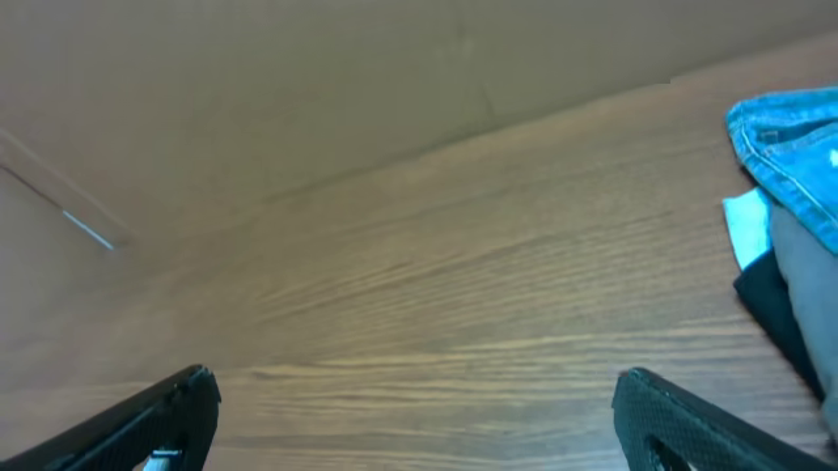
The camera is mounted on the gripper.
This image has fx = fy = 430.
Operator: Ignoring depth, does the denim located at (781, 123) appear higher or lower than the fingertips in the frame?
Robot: higher
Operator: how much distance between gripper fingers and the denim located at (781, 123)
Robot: 44.4 cm
